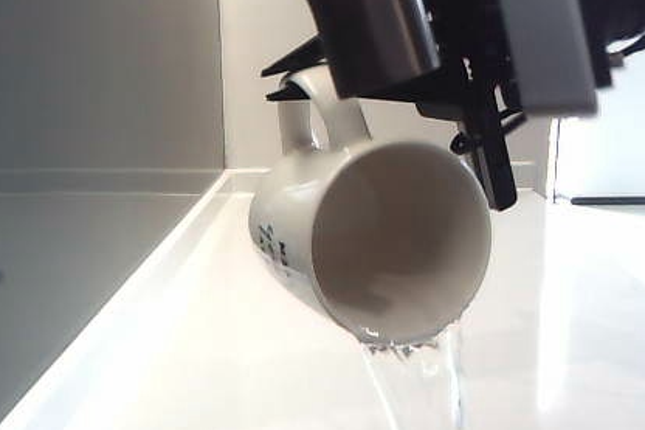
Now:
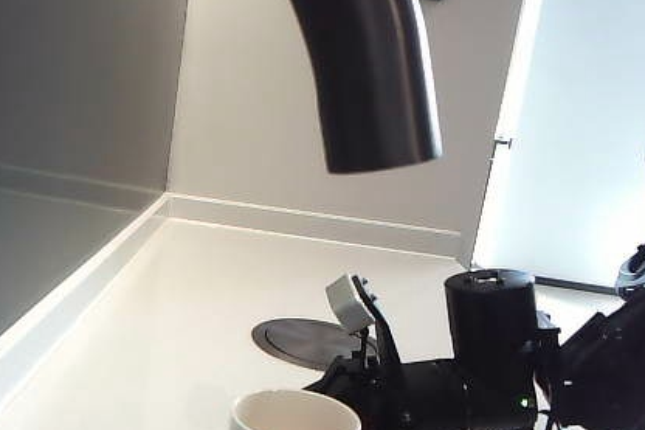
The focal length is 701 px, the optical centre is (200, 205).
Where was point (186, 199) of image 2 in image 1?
[248, 173]
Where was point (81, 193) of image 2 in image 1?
[143, 184]
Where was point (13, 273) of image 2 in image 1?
[92, 270]
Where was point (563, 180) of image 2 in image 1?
[640, 90]
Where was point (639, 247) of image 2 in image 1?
out of view
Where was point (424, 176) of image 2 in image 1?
hidden
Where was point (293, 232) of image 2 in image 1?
hidden
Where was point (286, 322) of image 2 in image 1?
hidden
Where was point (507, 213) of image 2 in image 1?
[585, 134]
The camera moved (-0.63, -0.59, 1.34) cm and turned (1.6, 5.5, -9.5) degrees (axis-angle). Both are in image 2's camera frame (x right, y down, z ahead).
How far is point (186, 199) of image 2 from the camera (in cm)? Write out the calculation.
Same point in image 1: (248, 173)
Lens distortion: small
Corrected for the turn = (248, 173) rotated by (-1.6, -5.5, 9.5) degrees = (184, 195)
Shift in y = 195 - 199 = -4 px, too small to triangulate
Estimated depth ≈ 138.3 cm
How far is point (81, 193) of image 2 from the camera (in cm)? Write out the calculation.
Same point in image 1: (143, 184)
Lens distortion: small
Corrected for the turn = (143, 184) rotated by (-1.6, -5.5, 9.5) degrees = (78, 189)
Shift in y = 189 - 193 = -4 px, too small to triangulate
Estimated depth ≈ 84.2 cm
